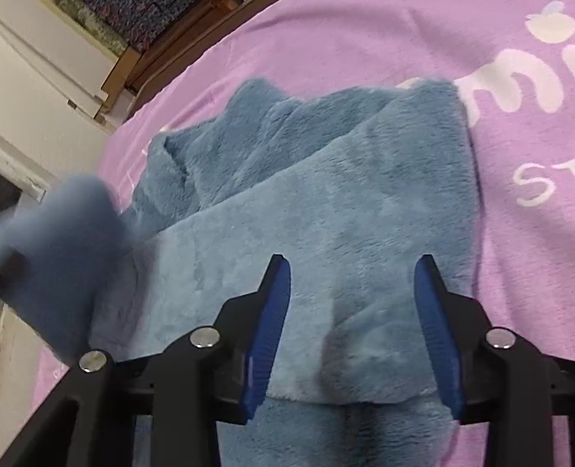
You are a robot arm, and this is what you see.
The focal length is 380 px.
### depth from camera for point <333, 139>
About 211 millimetres

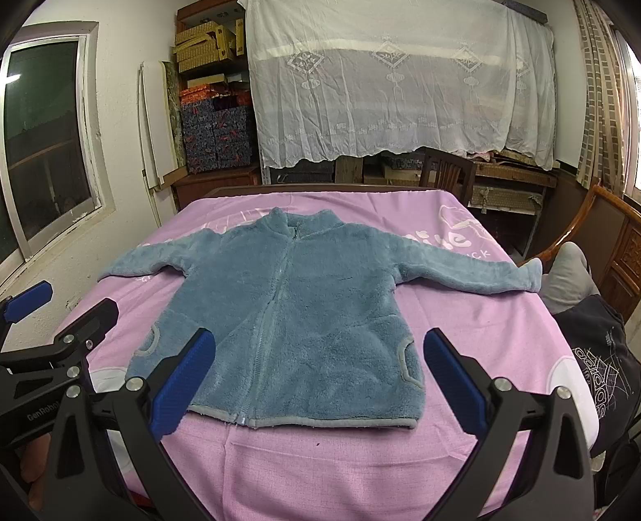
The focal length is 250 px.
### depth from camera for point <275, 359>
About 259 millimetres

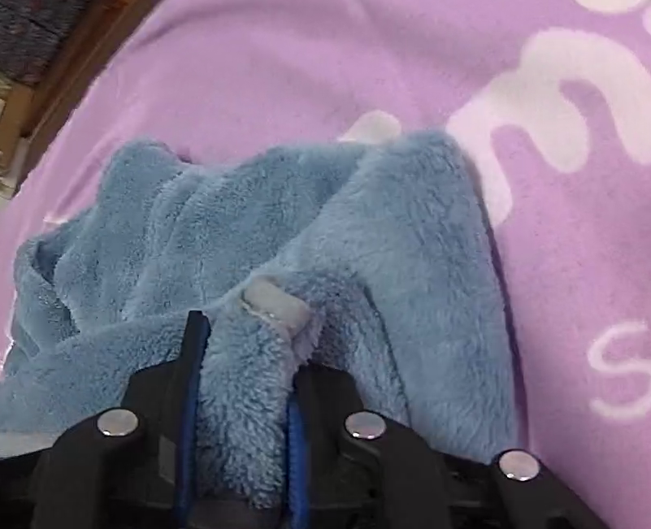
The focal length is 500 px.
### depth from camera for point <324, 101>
About 191 millimetres

